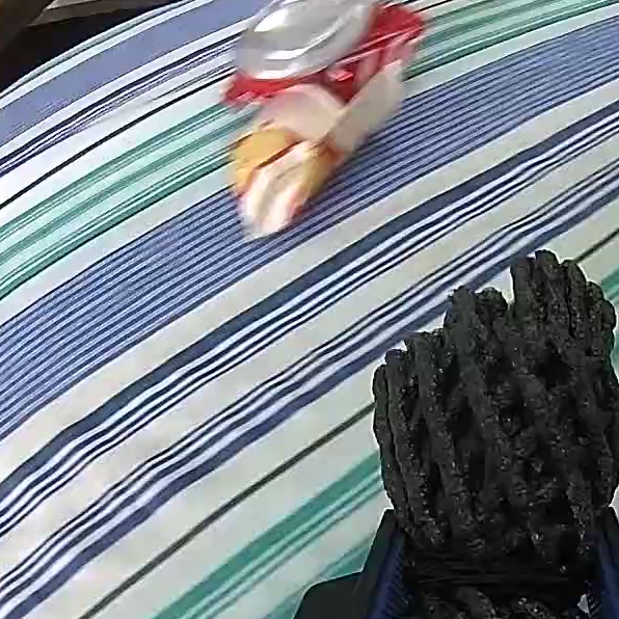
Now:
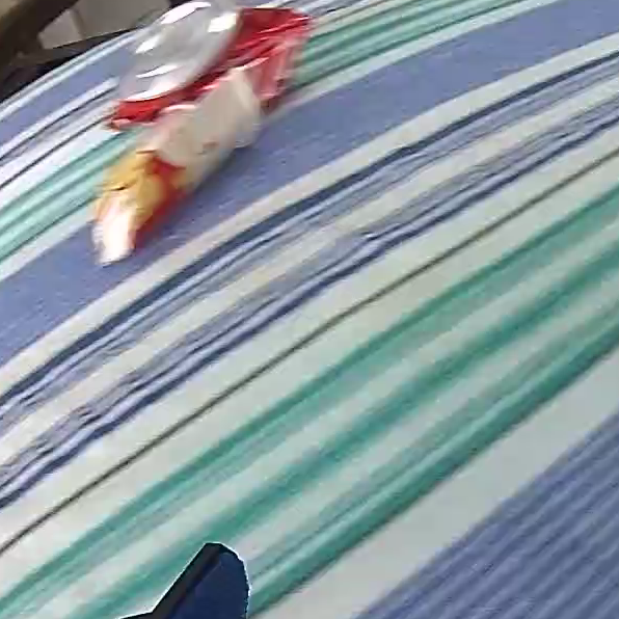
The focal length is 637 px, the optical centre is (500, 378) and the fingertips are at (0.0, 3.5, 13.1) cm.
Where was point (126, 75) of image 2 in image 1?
[248, 53]
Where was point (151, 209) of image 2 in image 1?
[314, 187]
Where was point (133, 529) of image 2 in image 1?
[366, 490]
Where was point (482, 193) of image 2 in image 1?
[604, 198]
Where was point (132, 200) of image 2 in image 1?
[291, 178]
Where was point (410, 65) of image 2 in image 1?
[506, 68]
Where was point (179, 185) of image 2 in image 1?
[336, 165]
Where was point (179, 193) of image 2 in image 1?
[332, 172]
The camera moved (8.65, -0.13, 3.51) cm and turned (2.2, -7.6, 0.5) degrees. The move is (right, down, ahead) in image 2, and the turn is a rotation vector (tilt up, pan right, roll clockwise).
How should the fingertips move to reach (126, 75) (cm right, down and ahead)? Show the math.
Match in image 1: (248, 53)
Lens distortion: too large to triangulate
Depth by eye ≈ 22.1 cm
Right of the camera ≈ -16.5 cm
Down from the camera ≈ -13.3 cm
Offset = (right, down, depth) - fingertips = (-16.5, -13.3, 22.1) - (0.0, 3.5, 13.1) = (-16.5, -16.8, 9.0) cm
Is that point where the fingertips would close? no
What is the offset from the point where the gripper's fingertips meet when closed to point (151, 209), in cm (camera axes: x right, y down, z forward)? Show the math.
Match in image 1: (314, 187)
Lens distortion: too large to triangulate
Depth by eye ≈ 19.9 cm
Right of the camera ≈ -12.6 cm
Down from the camera ≈ -6.1 cm
Offset = (right, down, depth) - fingertips = (-12.6, -6.1, 19.9) - (0.0, 3.5, 13.1) = (-12.6, -9.6, 6.8) cm
Is that point where the fingertips would close? no
